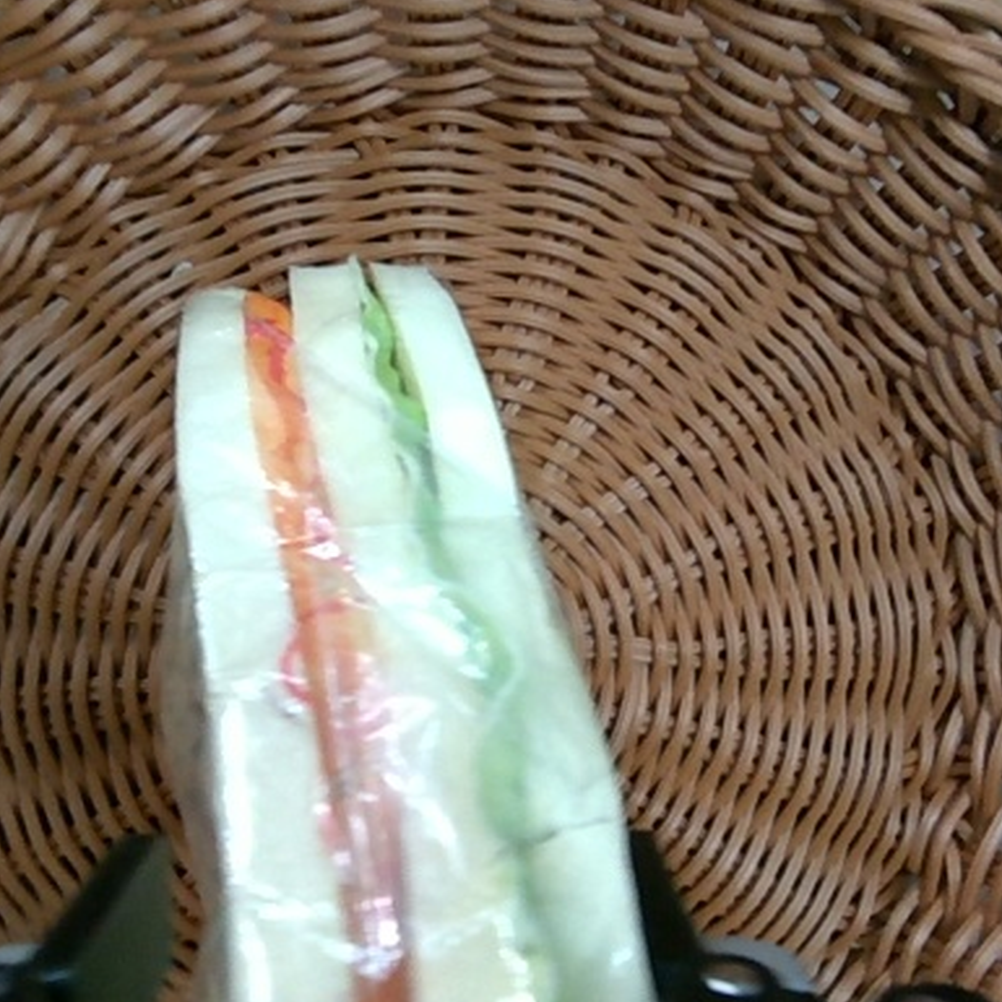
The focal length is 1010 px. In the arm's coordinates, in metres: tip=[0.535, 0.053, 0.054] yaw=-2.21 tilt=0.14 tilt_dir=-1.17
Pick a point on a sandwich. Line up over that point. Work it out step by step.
Sandwich: pixel (378, 722)
Where the gripper would land: (375, 822)
Error right in the picture: about 0.001 m
Error up in the picture: about 0.026 m
Picture right, in the arm's axes = (cos(yaw), sin(yaw)) = (cos(-2.21), sin(-2.21)) = (-0.597, -0.803)
Picture up, in the arm's axes = (-sin(yaw), cos(yaw)) = (0.803, -0.597)
Move = error right * picture right + error up * picture up = 0.001 * (-0.597, -0.803) + 0.026 * (0.803, -0.597) = (0.020, -0.016) m
New position = tip + move = (0.535, 0.053) + (0.020, -0.016) = (0.555, 0.037) m
Distance to move = sqrt(0.020^2 + (-0.016)^2) = 0.026 m
Lined up before moving (within 0.02 m)? 0.026 >= 0.02, so no
